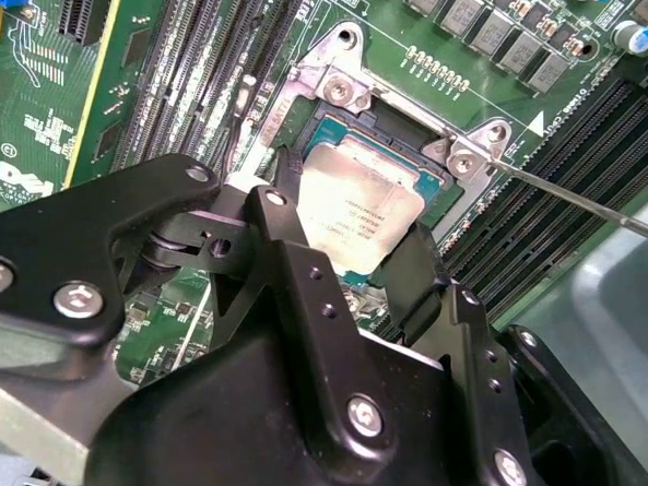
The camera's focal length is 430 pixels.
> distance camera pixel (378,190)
I'd estimate 14.5 centimeters.
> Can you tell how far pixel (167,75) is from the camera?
Looks like 12.8 centimeters.
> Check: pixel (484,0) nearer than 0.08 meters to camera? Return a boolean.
False
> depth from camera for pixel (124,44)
Looks like 10.4 centimeters.
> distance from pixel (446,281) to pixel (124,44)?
About 10.8 centimeters apart.
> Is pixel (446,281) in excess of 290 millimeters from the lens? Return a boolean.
False
